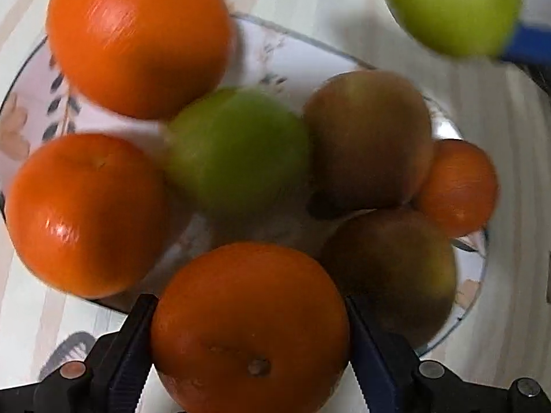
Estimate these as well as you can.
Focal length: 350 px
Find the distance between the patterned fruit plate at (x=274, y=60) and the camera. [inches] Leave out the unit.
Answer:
7.3
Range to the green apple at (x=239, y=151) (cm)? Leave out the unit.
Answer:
12.5
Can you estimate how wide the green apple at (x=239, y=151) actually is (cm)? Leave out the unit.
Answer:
5.3
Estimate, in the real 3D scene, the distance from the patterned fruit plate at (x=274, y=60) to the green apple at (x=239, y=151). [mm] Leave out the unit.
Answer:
89
